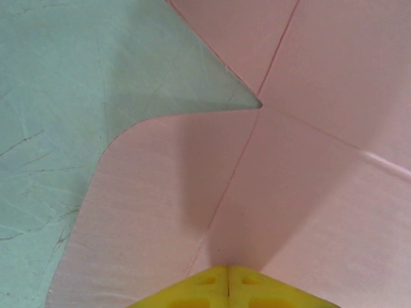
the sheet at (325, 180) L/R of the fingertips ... right
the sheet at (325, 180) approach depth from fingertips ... 0.013 metres
